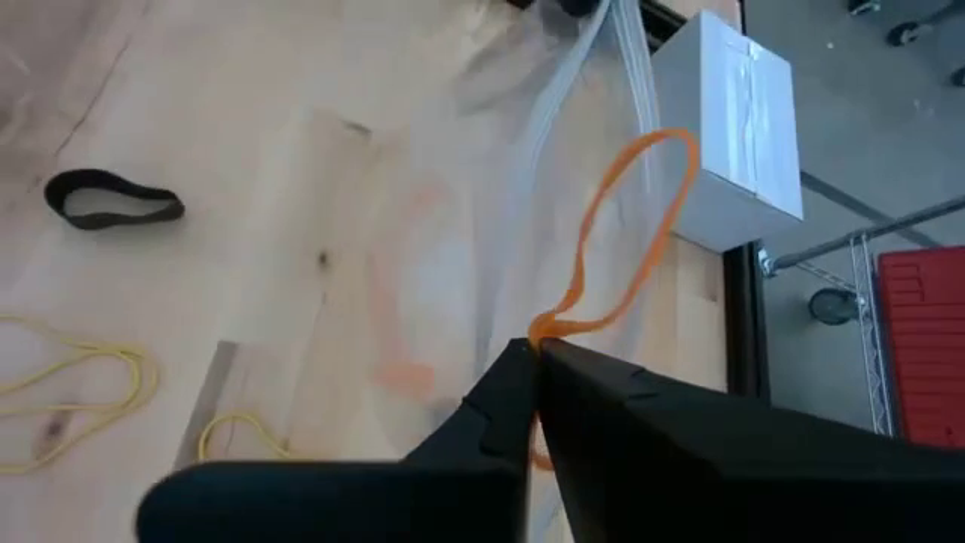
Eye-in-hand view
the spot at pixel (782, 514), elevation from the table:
25.2 cm
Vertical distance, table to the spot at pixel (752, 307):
1.6 cm
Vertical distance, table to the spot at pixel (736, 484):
25.0 cm
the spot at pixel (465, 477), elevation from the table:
24.7 cm
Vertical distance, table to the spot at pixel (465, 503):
24.5 cm
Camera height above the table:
28.6 cm
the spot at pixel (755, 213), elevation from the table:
6.4 cm
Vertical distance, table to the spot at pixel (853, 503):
25.7 cm
